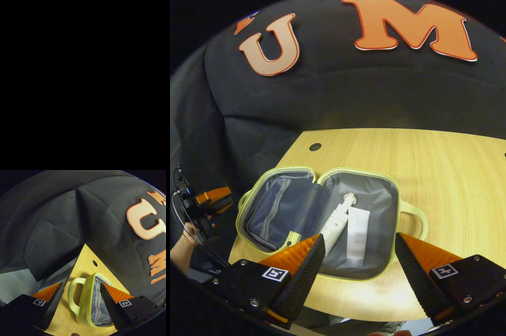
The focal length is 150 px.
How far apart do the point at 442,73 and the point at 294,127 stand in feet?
2.164

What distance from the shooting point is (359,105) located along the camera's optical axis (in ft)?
1.640

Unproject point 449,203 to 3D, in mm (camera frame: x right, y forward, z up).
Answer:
(300, 314, -110)

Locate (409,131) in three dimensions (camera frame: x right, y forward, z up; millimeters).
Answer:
(295, 562, 176)

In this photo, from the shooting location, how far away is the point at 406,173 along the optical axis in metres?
0.428

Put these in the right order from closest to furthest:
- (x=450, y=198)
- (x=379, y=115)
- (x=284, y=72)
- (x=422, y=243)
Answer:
1. (x=422, y=243)
2. (x=450, y=198)
3. (x=284, y=72)
4. (x=379, y=115)

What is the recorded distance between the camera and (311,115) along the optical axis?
0.595m

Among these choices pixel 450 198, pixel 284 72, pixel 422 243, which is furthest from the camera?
pixel 284 72

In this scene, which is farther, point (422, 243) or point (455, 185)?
point (455, 185)

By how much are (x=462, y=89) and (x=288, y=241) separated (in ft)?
2.261

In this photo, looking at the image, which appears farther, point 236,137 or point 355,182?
point 236,137

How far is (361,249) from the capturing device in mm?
268

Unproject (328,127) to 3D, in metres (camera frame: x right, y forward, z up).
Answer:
(-0.044, 0.658, 0.210)

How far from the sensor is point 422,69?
29.7 centimetres

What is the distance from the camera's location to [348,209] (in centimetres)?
35.8

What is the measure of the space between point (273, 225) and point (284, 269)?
32.3cm

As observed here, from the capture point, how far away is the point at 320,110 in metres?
0.563

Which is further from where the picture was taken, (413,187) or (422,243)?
(413,187)

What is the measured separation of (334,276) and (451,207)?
0.347 meters

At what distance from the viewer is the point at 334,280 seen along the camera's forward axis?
0.257 m

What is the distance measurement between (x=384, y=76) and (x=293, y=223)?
522 mm

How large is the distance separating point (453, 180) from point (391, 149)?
0.838ft

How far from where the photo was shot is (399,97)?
0.421 metres
